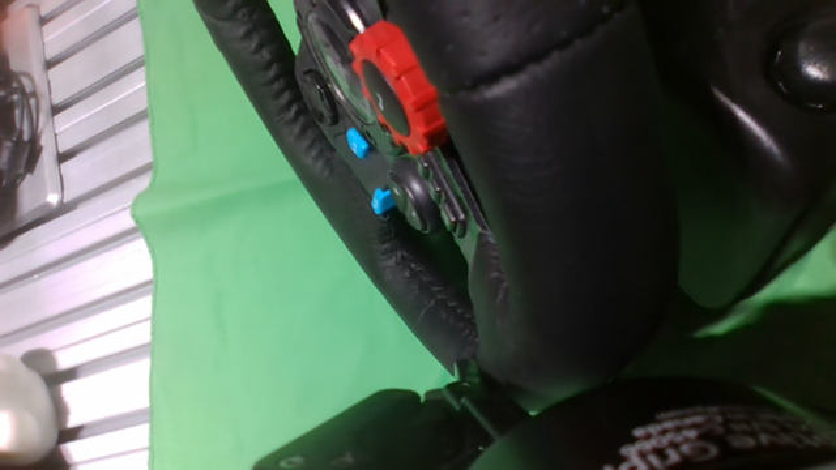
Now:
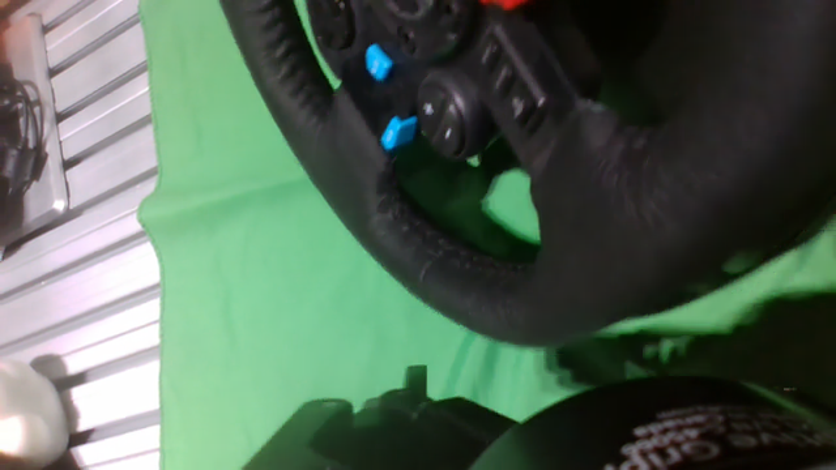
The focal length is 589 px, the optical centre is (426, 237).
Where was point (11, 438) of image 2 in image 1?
[1, 433]
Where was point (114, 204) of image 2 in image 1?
[108, 199]
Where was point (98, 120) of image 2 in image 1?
[94, 114]
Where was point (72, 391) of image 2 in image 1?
[62, 386]
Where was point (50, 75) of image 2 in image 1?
[46, 66]
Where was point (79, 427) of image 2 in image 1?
[68, 423]
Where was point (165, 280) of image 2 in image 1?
[157, 277]
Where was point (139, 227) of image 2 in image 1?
[132, 223]
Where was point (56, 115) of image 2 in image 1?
[52, 107]
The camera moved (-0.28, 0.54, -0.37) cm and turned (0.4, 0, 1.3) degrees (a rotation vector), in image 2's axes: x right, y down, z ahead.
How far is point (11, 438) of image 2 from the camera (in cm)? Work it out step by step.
Same point in image 1: (1, 433)
Lens distortion: small
With the camera's turn undone = (1, 433) rotated by (-0.4, 0, -1.3) degrees = (5, 447)
Disparity in y = 447 − 438 = 9 px, too small to triangulate
Depth by eye ≈ 43.2 cm
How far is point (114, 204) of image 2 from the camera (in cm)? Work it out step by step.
Same point in image 1: (108, 199)
Lens distortion: small
With the camera's turn undone = (108, 199) rotated by (-0.4, 0, -1.3) degrees = (107, 210)
Disparity in x = 107 − 114 = -7 px, too small to triangulate
Depth by eye ≈ 47.7 cm
